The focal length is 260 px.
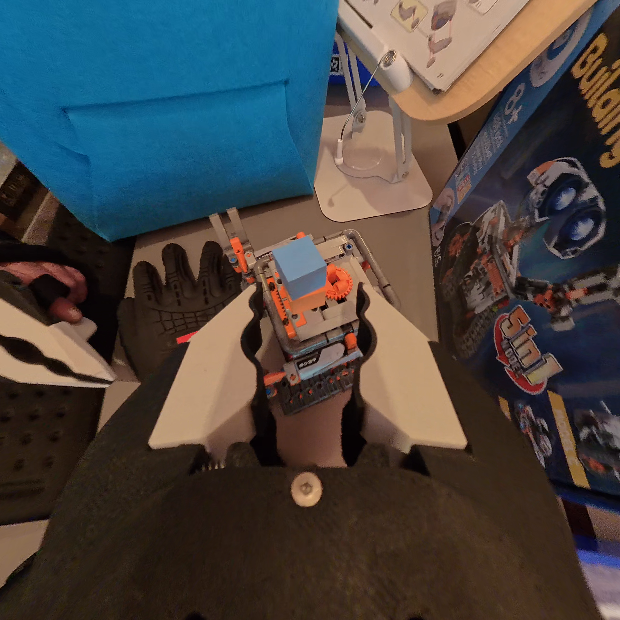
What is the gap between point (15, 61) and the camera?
0.567 ft

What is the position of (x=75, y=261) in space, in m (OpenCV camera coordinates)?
(-0.290, -0.060, 0.322)

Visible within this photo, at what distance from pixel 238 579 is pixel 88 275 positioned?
0.388 m

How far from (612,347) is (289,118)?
31.5 cm

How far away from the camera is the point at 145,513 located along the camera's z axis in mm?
46

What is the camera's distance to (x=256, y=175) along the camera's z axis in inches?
11.97

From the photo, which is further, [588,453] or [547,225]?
[547,225]

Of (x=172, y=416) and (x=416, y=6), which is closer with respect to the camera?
(x=172, y=416)

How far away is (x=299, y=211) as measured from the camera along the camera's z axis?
0.380 meters

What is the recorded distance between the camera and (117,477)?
0.178 ft

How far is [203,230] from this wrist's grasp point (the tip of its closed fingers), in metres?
0.281

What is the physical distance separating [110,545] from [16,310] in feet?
0.830

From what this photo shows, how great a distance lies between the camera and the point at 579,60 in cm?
16.5

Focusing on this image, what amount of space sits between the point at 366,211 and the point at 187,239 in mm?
257

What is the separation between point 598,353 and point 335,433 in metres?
0.209

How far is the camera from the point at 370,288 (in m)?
0.125

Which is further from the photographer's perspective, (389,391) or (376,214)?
(376,214)

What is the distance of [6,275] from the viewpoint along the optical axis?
0.201 meters

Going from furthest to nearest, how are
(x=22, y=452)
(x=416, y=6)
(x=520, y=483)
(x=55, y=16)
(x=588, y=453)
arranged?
(x=22, y=452), (x=416, y=6), (x=55, y=16), (x=588, y=453), (x=520, y=483)

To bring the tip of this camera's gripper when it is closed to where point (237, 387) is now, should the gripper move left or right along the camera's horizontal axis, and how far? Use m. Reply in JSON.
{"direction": "left", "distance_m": 0.021}

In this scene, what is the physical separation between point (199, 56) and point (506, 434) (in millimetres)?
301

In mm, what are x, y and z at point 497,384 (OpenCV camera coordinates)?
(144, 58, 200)

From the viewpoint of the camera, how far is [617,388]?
12.4 centimetres

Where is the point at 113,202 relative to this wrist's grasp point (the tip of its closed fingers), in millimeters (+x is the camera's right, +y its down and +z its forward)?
(-206, -97, 119)

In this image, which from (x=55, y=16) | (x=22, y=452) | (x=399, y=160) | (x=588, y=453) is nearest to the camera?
(x=588, y=453)

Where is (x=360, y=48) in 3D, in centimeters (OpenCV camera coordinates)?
(4.6, -23.9, 23.7)

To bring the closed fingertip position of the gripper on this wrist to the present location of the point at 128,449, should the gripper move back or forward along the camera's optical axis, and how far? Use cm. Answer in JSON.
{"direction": "back", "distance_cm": 9.3}
